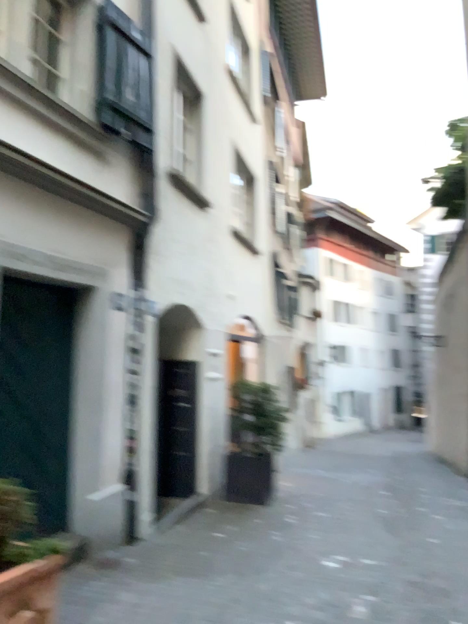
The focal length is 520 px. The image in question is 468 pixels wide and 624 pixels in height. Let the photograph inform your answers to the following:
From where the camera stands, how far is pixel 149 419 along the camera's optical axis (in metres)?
4.82

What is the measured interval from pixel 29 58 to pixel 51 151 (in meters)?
0.68

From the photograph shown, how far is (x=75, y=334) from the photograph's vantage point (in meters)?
4.30

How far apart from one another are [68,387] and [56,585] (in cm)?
182

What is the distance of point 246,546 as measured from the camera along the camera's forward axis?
4508mm

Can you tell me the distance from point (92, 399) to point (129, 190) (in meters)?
1.85

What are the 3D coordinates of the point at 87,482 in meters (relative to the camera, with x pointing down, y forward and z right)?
(1.45, 4.28, -1.19)

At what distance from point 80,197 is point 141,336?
140cm

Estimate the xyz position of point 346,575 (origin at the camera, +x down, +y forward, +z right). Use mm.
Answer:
(2033, 3941, 852)

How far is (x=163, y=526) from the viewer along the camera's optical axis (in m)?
4.91

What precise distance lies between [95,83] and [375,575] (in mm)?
4505

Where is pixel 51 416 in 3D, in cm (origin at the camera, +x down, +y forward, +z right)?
(85, 398, -138)

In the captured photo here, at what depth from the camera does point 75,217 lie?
4.03 m

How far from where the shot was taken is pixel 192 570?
13.1 ft

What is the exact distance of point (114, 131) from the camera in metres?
4.50

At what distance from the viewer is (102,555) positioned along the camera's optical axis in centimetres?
417

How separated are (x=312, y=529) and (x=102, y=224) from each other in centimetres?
339

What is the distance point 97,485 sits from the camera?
14.3 feet
